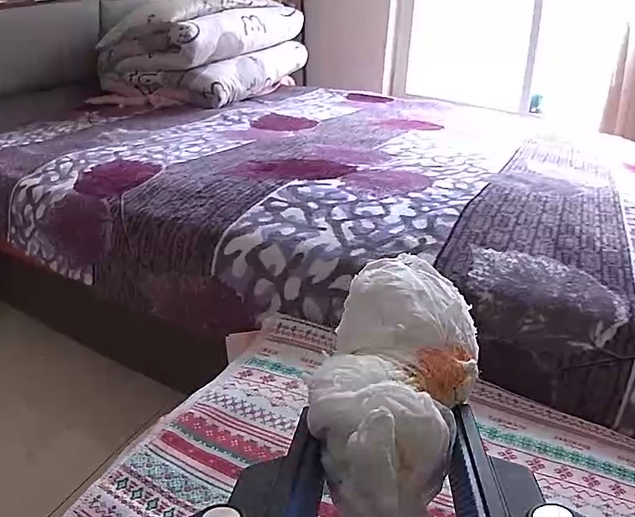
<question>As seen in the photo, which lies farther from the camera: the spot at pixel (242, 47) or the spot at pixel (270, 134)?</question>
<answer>the spot at pixel (242, 47)</answer>
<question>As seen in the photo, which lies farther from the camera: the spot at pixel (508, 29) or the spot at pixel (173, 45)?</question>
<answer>the spot at pixel (508, 29)</answer>
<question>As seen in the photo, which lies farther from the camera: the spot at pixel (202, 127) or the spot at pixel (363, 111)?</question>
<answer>the spot at pixel (363, 111)</answer>
